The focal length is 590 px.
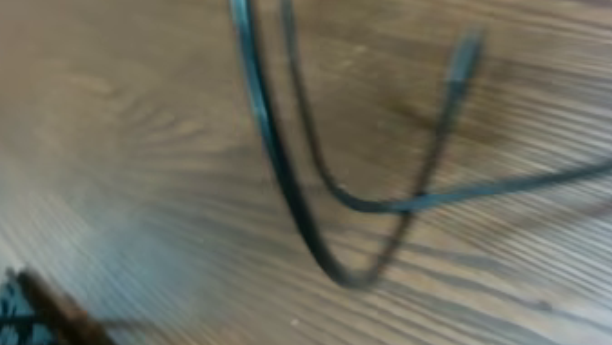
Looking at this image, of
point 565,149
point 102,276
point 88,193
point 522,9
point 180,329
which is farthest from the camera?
point 88,193

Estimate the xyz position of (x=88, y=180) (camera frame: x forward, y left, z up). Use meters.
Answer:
(0.513, 0.195, -0.007)

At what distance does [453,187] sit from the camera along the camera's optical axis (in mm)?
295

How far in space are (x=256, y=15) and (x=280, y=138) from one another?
9.6 centimetres

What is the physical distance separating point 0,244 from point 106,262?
210mm

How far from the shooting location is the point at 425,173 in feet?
1.003

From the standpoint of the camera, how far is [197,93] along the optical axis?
1.430 ft

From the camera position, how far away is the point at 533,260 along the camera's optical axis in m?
0.266

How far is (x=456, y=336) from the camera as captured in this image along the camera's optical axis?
28.1cm

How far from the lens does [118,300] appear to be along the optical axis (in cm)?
45.4

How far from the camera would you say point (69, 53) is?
578 mm

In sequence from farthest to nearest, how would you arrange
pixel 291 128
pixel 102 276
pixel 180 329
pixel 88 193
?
1. pixel 88 193
2. pixel 102 276
3. pixel 180 329
4. pixel 291 128

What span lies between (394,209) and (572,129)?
0.304 ft

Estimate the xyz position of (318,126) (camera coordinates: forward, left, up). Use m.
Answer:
(0.356, -0.007, 0.028)

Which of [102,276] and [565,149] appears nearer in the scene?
[565,149]

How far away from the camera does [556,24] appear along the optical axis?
0.277 meters

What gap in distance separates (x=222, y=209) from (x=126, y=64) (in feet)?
0.626

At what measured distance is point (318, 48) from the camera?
1.202 ft

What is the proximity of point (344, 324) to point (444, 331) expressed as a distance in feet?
0.189

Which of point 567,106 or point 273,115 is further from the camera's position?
point 273,115

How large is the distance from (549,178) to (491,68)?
0.062 metres

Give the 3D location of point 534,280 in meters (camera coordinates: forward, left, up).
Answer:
(0.264, -0.098, -0.047)

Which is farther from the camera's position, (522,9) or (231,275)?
(231,275)
